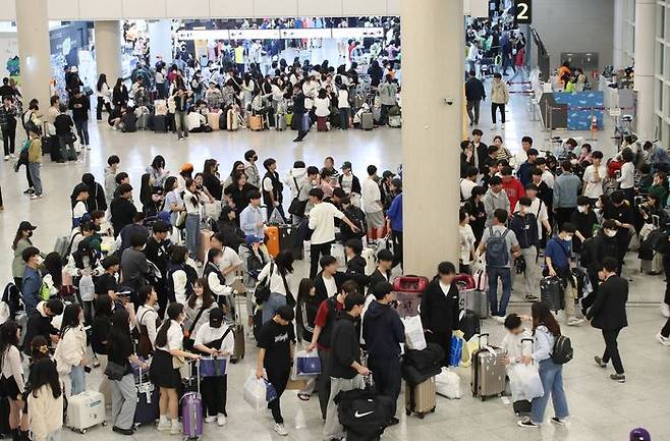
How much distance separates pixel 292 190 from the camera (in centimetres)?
1844

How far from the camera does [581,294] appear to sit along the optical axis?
14.7m

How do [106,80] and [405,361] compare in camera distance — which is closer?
[405,361]

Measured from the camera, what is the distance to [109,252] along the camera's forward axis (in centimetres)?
1491

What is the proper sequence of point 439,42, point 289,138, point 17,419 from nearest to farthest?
point 17,419 < point 439,42 < point 289,138

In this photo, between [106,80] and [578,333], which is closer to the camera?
[578,333]

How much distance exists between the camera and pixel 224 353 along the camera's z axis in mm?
11398

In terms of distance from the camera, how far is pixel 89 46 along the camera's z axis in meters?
43.8

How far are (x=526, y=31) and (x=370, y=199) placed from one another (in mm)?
25819

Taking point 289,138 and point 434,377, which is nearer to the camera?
point 434,377

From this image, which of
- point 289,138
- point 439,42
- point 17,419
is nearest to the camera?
point 17,419

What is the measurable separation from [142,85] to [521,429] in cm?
2219

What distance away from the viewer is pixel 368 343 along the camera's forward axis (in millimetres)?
11219

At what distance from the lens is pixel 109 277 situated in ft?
42.5

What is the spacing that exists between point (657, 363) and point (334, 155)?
13.3m

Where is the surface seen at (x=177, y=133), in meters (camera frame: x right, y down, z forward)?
(-3.83, -2.11, 28.95)

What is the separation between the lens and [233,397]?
40.8 ft

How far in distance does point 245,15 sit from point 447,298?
67.9 ft

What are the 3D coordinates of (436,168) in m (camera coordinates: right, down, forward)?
(1.23, -0.63, 14.42)

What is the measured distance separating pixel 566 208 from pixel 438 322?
16.9 ft

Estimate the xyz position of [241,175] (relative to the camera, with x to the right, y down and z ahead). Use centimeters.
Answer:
(-134, -64, 1709)

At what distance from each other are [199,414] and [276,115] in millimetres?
18733

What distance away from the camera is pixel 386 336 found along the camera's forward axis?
11102mm
